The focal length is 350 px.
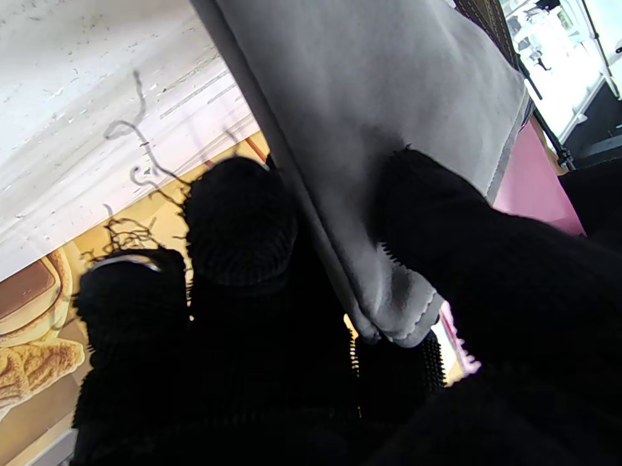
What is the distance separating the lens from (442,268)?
0.242 feet

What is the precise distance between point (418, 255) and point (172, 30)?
0.22 metres

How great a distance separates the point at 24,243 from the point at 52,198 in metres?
0.10

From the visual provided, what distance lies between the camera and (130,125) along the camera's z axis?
0.29m

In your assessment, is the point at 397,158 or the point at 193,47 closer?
the point at 397,158

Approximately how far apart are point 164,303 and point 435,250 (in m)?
0.06

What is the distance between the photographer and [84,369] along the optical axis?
1.442ft

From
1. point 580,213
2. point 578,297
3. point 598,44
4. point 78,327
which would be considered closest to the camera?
point 578,297

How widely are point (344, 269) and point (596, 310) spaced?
0.185 feet

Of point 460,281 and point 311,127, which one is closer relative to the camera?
point 460,281

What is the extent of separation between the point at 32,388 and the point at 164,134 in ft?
1.14

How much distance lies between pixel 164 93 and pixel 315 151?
0.799ft

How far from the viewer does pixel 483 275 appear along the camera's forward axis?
0.07m

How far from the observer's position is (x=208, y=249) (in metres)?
0.07

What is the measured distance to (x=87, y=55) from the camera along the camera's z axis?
18.8 centimetres

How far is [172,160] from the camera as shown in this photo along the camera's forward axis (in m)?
0.46

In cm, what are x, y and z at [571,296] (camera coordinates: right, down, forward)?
(4.0, 1.0, 5.6)

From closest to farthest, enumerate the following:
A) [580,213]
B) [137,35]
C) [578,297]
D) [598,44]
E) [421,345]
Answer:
[578,297]
[421,345]
[137,35]
[580,213]
[598,44]

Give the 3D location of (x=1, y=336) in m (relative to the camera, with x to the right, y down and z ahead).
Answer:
(-0.381, 0.127, 0.423)

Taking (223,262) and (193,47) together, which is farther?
(193,47)

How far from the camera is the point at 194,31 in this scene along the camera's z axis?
0.23m

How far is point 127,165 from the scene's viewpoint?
0.37 meters

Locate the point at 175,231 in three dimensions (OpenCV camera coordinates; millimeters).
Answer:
(-207, -3, 536)
